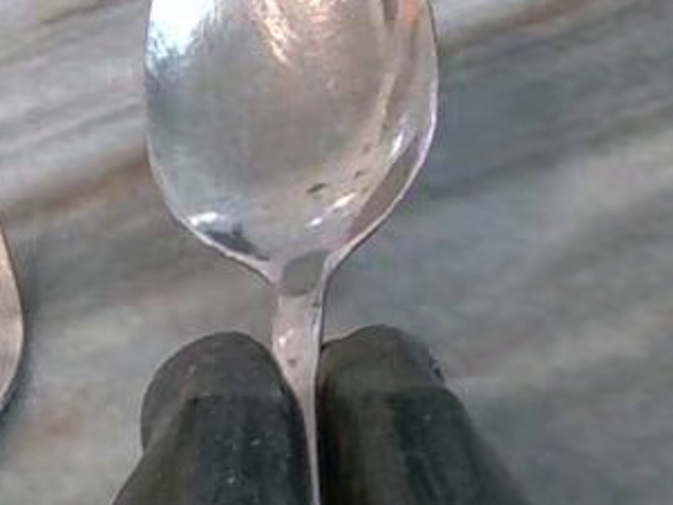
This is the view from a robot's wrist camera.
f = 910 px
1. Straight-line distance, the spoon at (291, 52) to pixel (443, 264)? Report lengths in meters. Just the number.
0.034
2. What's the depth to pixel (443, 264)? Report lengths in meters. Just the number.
0.123
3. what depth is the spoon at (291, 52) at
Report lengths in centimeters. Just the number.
11.7
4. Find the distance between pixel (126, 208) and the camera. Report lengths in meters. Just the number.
0.151
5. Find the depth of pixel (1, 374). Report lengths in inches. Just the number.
5.1
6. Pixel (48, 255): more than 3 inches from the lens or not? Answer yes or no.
yes
